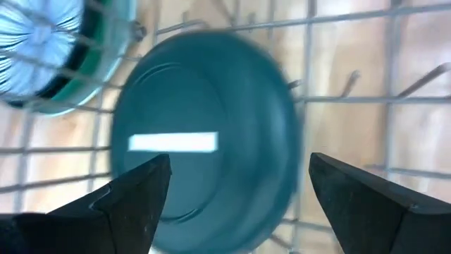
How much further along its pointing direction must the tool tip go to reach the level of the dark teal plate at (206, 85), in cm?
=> 6.7 cm
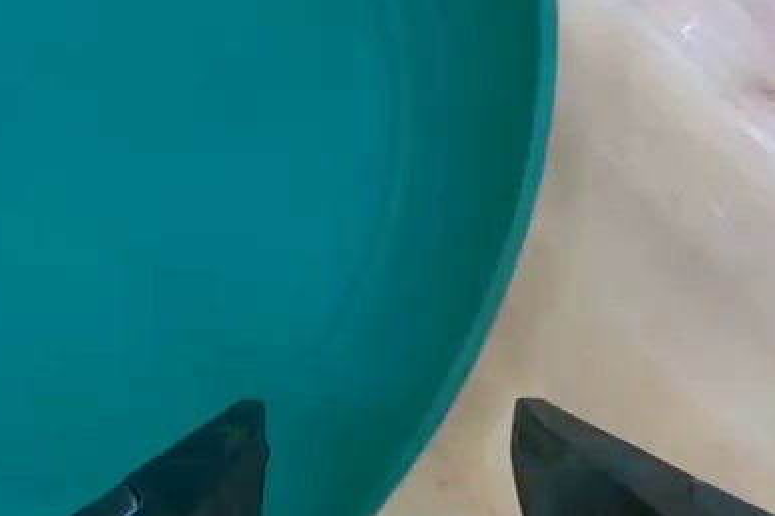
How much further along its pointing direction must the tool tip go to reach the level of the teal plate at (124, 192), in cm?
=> 7.5 cm
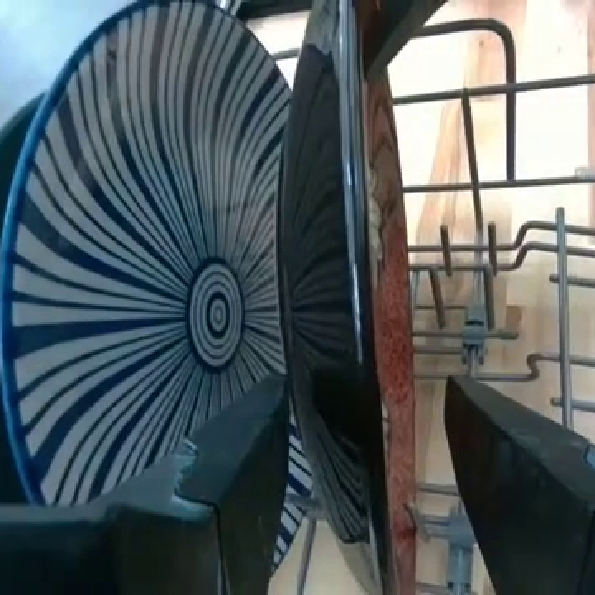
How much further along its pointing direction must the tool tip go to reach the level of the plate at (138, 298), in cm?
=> 5.4 cm
